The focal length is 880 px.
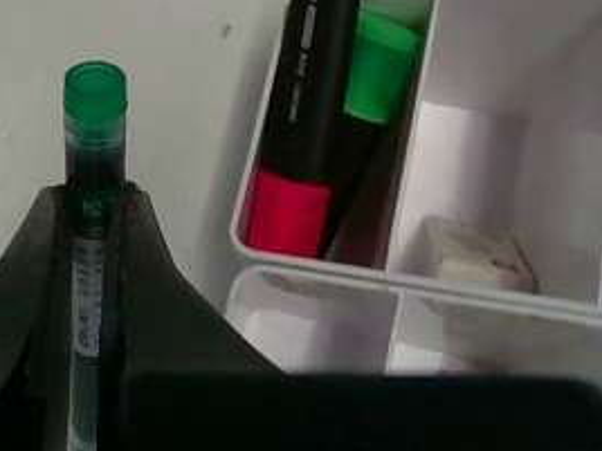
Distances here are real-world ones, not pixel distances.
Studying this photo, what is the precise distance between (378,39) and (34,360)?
23.2cm

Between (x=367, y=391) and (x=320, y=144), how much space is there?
26.3 centimetres

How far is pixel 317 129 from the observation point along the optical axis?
295 mm

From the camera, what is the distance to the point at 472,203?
358mm

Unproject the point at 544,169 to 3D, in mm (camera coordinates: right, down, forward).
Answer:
(82, -20, 321)

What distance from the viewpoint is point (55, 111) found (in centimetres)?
36.5

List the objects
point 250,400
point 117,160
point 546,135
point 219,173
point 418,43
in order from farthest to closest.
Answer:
point 219,173, point 546,135, point 418,43, point 117,160, point 250,400

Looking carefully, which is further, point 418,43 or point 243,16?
point 243,16

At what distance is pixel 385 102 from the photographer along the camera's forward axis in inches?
11.91

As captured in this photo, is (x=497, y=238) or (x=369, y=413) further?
(x=497, y=238)

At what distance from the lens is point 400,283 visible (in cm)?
25.9

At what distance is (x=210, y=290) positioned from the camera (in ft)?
1.151

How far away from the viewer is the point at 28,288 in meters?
0.097

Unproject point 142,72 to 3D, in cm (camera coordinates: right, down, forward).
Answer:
(-6.7, -6.5, 37.0)

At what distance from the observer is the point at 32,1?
37.6 cm

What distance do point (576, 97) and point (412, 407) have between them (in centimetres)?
27.7

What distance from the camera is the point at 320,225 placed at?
1.012 feet

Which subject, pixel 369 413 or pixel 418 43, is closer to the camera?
pixel 369 413

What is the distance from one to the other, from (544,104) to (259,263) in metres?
0.129

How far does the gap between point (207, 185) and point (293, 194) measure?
71 millimetres

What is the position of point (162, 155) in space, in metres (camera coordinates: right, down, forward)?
(-0.057, -0.029, 0.362)

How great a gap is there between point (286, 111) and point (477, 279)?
80 mm

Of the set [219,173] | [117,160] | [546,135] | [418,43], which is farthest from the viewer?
[219,173]
